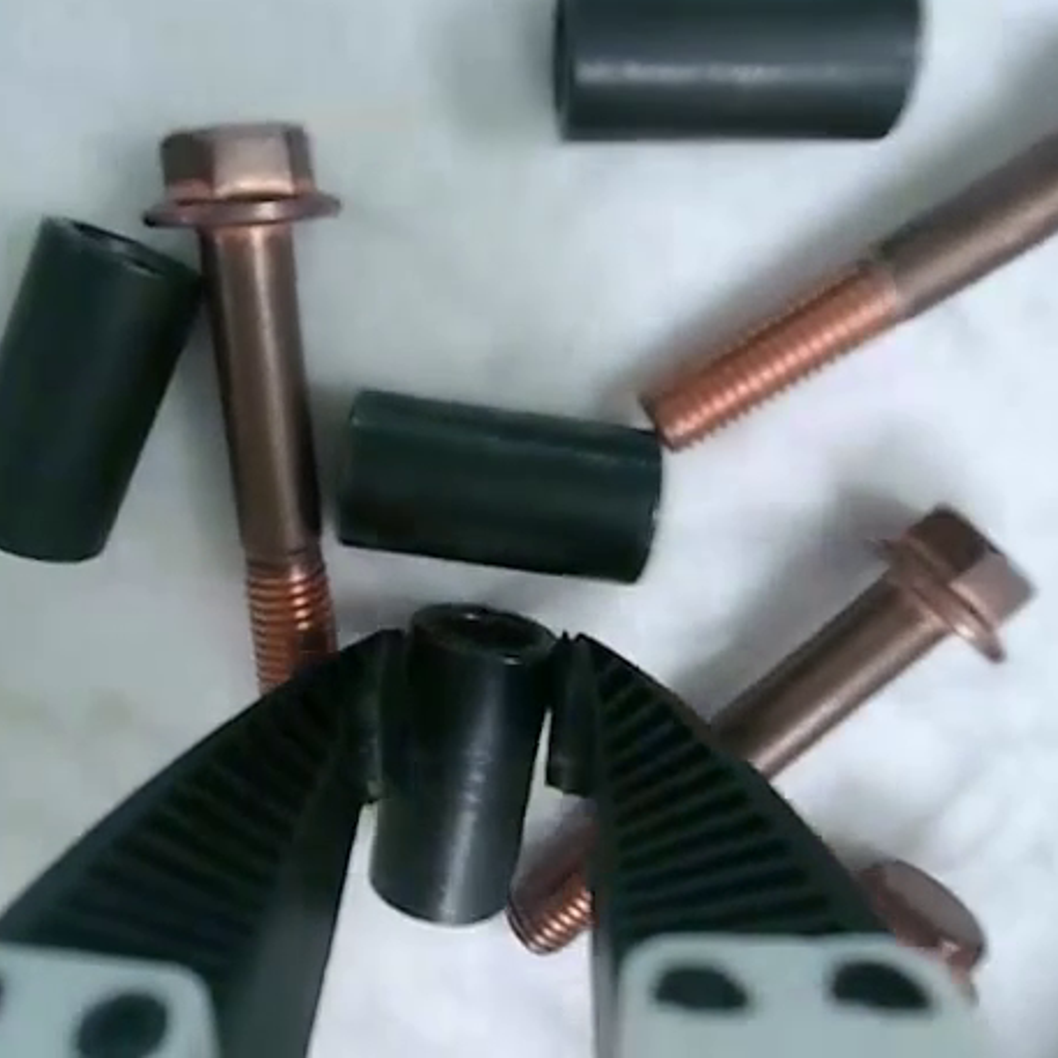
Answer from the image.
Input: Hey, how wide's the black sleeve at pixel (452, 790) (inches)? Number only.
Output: 0.7
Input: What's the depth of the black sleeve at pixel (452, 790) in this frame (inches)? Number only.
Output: 4.5
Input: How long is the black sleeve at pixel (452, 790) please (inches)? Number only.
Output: 1.4
